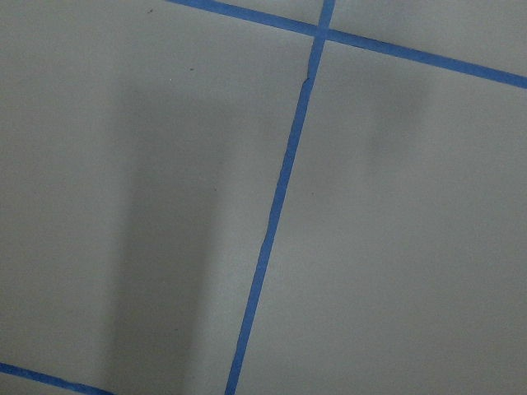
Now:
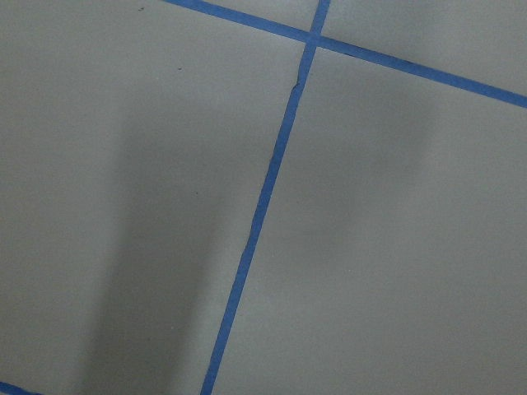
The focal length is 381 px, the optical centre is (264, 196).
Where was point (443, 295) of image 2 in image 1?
[456, 276]
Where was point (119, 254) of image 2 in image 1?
[144, 251]
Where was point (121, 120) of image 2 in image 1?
[137, 122]
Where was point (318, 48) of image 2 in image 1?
[327, 42]
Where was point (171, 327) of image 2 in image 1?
[197, 318]
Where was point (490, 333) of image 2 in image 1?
[501, 310]
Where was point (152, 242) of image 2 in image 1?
[175, 238]
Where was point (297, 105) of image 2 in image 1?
[308, 99]
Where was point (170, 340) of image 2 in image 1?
[197, 329]
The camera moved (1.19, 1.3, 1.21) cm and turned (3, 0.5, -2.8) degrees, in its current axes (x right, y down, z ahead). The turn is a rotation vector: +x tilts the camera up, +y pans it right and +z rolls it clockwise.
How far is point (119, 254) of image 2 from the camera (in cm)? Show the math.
Same point in image 1: (144, 251)
Lens distortion: small
Corrected for the turn = (144, 251) rotated by (-3, -0.5, 2.8) degrees = (136, 266)
Parallax in x = 136 - 119 = 17 px
Pixels from centre = 136 - 264 = -128 px
Depth = (focal length * move right - pixels from centre * move ahead) / parallax = (381 * 1.19 - (-128) * 1.21) / 17 = (453.39 - (-154.88)) / 17 = 608.27 / 17 = 35.8 cm
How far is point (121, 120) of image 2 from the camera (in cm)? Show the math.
Same point in image 1: (137, 122)
Lens distortion: small
Corrected for the turn = (137, 122) rotated by (-3, -0.5, 2.8) degrees = (138, 136)
Parallax in x = 138 - 121 = 17 px
Pixels from centre = 138 - 264 = -126 px
Depth = (focal length * move right - pixels from centre * move ahead) / parallax = (381 * 1.19 - (-126) * 1.21) / 17 = (453.39 - (-152.46)) / 17 = 605.85 / 17 = 35.6 cm
